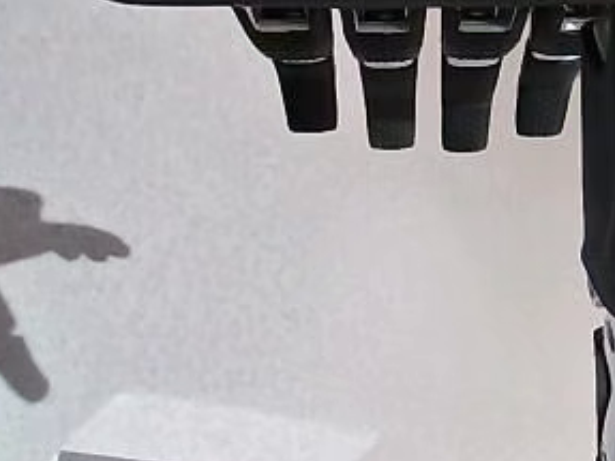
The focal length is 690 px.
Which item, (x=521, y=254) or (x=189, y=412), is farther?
(x=521, y=254)

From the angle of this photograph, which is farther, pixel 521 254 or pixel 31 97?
pixel 521 254

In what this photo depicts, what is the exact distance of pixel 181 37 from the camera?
2.437 ft

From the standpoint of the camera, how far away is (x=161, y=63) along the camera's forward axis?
28.63 inches

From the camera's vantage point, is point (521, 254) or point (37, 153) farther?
point (521, 254)

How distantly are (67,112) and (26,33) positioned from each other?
0.255 feet

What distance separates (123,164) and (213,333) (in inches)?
7.23

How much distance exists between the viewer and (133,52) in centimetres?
71.3

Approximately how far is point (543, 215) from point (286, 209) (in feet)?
1.496

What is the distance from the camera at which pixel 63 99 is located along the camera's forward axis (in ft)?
2.197

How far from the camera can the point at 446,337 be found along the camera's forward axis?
0.878m

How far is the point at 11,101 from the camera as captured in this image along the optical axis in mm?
646

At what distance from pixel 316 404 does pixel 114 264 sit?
0.257 meters

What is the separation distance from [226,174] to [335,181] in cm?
14.1

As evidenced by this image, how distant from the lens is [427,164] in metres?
0.913

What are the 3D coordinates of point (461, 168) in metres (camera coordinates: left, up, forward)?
(-0.215, 0.086, 0.944)

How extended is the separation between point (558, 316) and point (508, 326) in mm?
114

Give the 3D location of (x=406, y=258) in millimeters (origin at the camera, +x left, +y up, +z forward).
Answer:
(-124, -36, 864)

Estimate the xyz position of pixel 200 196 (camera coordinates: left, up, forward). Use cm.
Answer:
(10.5, 3.5, 72.6)

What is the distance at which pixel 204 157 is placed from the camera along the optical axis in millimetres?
735

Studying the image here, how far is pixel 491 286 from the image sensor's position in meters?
0.938
